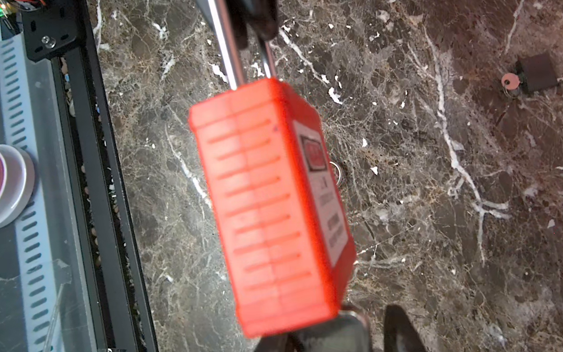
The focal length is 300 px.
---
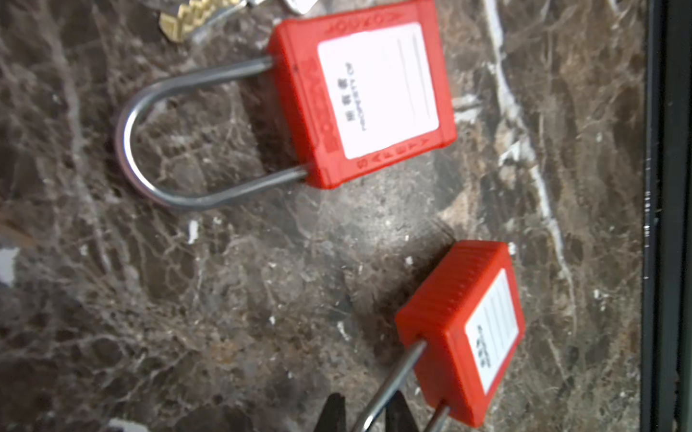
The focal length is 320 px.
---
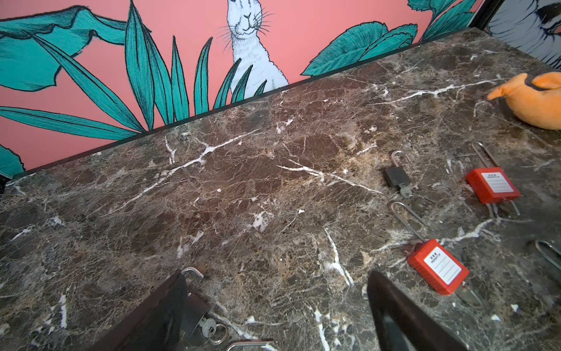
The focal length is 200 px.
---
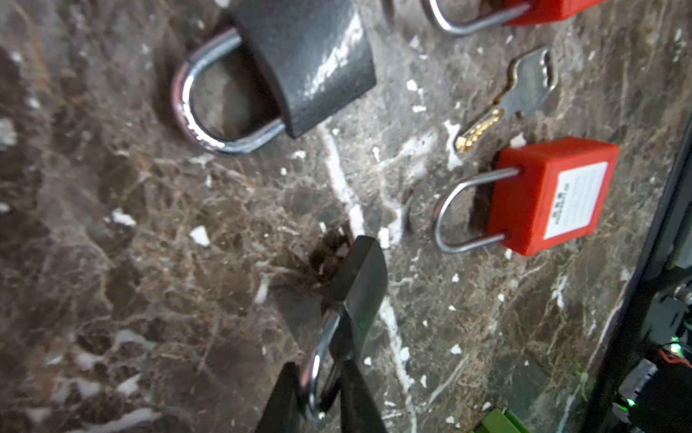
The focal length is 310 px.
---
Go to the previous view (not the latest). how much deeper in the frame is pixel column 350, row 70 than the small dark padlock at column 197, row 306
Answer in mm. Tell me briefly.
About 233 mm.

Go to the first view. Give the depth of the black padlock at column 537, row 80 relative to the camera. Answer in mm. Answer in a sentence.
The camera is 246 mm from the black padlock at column 537, row 80.

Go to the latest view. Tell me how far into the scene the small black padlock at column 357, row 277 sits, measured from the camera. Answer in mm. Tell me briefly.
101 mm, roughly.

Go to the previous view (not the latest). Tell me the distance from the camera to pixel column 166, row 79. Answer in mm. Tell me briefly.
About 372 mm.

